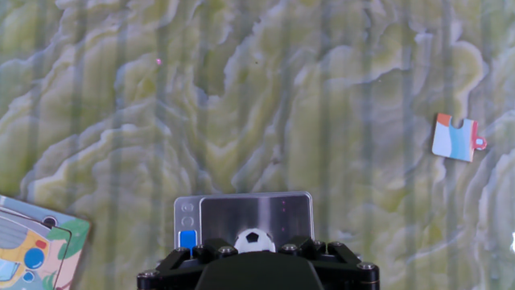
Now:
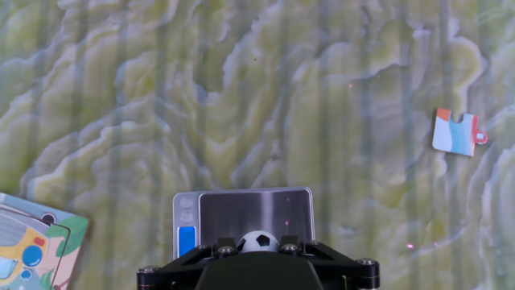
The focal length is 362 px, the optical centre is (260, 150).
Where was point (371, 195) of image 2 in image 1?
[370, 199]
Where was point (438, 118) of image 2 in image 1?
[439, 123]
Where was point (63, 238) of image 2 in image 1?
[64, 240]
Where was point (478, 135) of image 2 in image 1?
[477, 141]
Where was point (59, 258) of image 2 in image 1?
[61, 260]
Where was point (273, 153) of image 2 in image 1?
[273, 157]
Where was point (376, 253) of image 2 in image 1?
[374, 256]
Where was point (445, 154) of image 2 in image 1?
[444, 159]
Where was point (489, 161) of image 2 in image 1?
[487, 166]
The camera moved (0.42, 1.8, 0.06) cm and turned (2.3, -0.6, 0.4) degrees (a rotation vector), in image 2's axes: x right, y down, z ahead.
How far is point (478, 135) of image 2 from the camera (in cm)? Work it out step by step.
In image 1: (477, 141)
Lens distortion: small
Corrected for the turn = (477, 141) rotated by (-2.3, 0.6, -0.4) degrees = (482, 154)
Shift in y = 154 - 135 = 19 px
Pixels from centre = 154 - 150 = 4 px
Depth = (focal length * move down - pixels from centre * move ahead) / shift = (362 * 1.8 - 4 * 0.06) / 19 = (651.6 - 0.24) / 19 = 651.36 / 19 = 34.3 cm
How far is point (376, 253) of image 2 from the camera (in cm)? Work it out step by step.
In image 1: (374, 256)
Lens distortion: small
Corrected for the turn = (374, 256) rotated by (-2.3, 0.6, -0.4) degrees = (380, 272)
Shift in y = 272 - 253 = 19 px
Pixels from centre = 272 - 150 = 122 px
Depth = (focal length * move down - pixels from centre * move ahead) / shift = (362 * 1.8 - 122 * 0.06) / 19 = (651.6 - 7.32) / 19 = 644.28 / 19 = 33.9 cm
